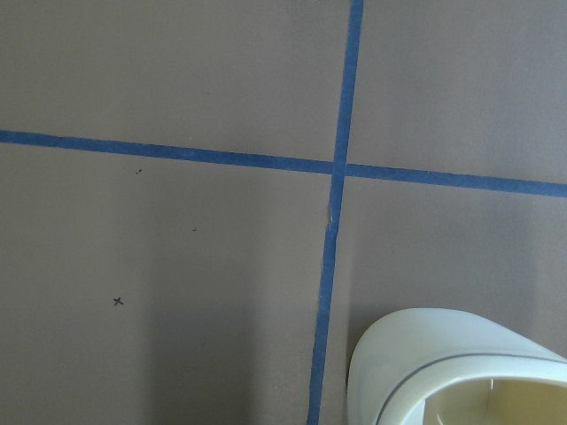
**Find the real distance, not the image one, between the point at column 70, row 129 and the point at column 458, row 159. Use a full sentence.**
Between the point at column 70, row 129 and the point at column 458, row 159, the distance is 31.2 cm.

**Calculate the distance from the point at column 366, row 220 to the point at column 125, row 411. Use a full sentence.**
Going straight from the point at column 366, row 220 to the point at column 125, row 411 covers 25.2 cm.

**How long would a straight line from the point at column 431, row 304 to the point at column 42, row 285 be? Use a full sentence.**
A string stretched from the point at column 431, row 304 to the point at column 42, row 285 would measure 31.7 cm.

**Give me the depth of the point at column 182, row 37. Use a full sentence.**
By my estimate, the point at column 182, row 37 is 32.7 cm from the camera.

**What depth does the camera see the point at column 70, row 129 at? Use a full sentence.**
The point at column 70, row 129 is at a depth of 33.2 cm.

